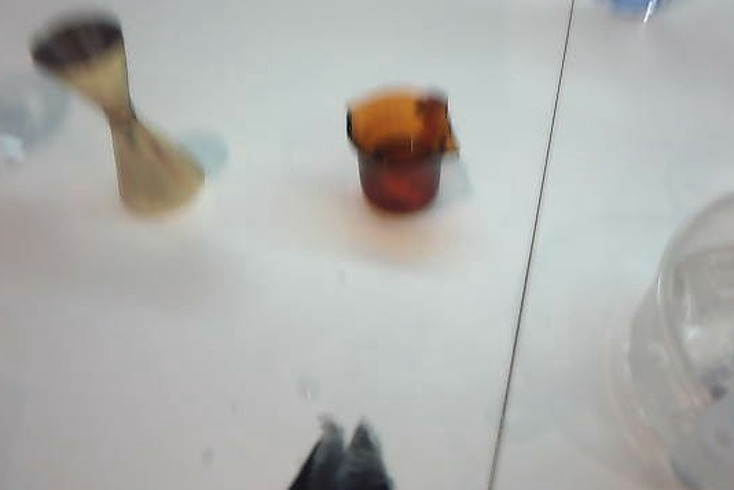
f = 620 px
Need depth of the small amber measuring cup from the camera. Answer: 0.39 metres
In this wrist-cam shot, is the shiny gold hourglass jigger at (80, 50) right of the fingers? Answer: no
